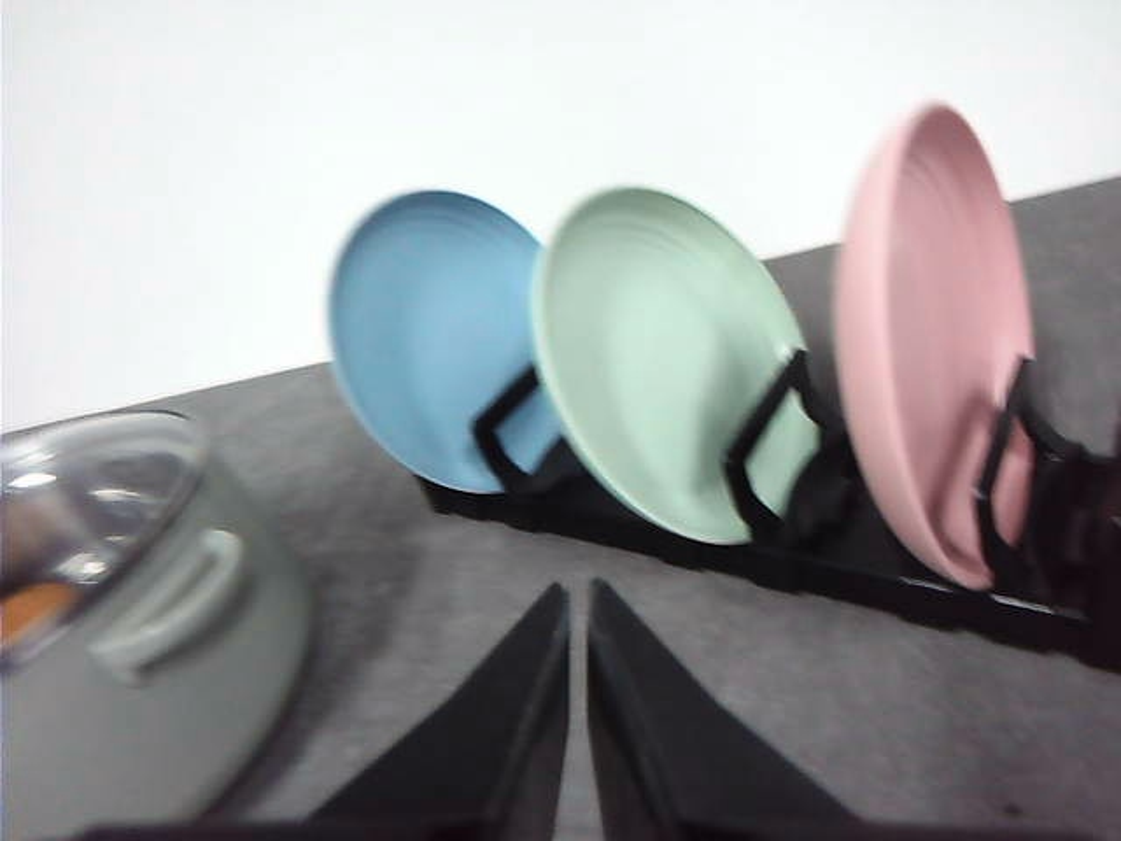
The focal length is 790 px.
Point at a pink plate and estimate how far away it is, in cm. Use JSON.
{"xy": [932, 316], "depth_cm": 37.8}
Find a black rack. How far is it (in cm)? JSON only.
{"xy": [1053, 600], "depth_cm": 32.4}
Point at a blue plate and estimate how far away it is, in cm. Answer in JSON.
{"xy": [430, 293], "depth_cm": 52.2}
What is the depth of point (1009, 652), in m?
0.337
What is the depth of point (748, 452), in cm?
39.3
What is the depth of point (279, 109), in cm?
72.3
